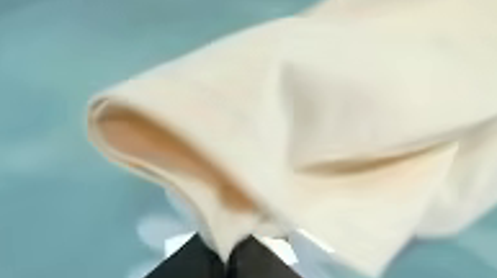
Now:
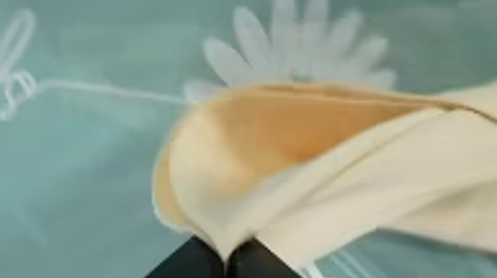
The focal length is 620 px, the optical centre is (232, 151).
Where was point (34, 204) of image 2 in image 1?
out of view
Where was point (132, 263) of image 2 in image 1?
out of view
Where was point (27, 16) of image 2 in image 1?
out of view
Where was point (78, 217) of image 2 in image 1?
out of view
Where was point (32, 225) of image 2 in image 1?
out of view
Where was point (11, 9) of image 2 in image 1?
out of view
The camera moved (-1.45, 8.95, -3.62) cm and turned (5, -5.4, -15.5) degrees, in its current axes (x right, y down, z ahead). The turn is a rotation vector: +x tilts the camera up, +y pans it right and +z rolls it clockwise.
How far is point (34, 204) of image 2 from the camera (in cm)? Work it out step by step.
Same point in image 1: out of view, so can't triangulate
Estimated depth: about 27.1 cm
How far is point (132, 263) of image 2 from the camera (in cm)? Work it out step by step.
Same point in image 1: out of view, so can't triangulate
Estimated depth: about 29.7 cm
